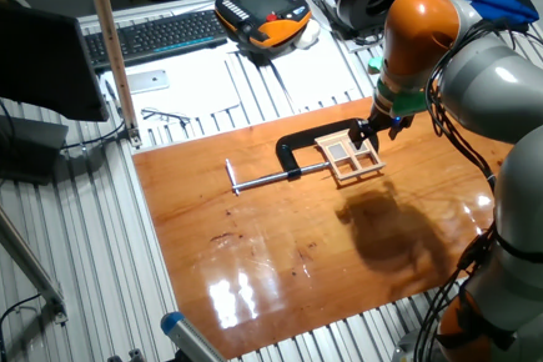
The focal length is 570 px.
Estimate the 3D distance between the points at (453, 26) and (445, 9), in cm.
3.3
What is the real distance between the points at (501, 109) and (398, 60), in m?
0.259
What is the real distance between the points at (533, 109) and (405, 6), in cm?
29.2
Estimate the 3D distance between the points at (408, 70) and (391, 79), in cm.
5.7
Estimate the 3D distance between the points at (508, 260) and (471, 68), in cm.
29.5
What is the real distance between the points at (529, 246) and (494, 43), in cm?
31.9
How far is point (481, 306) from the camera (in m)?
0.918
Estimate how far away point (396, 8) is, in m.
0.978
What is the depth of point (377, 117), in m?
1.216
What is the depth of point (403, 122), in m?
1.309
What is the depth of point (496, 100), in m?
0.825
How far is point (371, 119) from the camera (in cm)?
123.8
